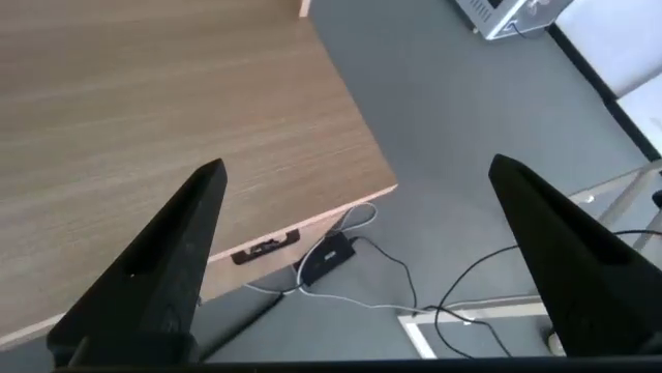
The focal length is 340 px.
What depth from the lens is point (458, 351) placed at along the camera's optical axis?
1.214 m

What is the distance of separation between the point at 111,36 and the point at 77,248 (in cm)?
29.4

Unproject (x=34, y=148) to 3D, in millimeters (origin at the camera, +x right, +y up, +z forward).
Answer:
(-330, 40, 376)

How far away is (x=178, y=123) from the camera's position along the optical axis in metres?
0.447

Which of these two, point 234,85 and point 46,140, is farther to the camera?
point 234,85

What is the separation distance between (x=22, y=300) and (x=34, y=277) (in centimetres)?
2.2

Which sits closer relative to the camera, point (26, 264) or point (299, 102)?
point (26, 264)

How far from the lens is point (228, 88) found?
0.491 meters

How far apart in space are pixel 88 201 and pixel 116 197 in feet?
0.088

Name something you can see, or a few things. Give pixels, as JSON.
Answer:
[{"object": "floor", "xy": [455, 93]}]

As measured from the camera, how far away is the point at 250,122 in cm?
48.1

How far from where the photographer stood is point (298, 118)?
1.668ft

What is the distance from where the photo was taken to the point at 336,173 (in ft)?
1.613

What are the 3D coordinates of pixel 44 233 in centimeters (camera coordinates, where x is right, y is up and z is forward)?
(-29.4, -5.1, 34.7)

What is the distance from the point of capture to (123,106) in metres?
0.431

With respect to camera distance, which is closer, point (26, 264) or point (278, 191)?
point (26, 264)

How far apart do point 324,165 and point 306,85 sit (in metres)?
0.141

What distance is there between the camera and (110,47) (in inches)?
18.03
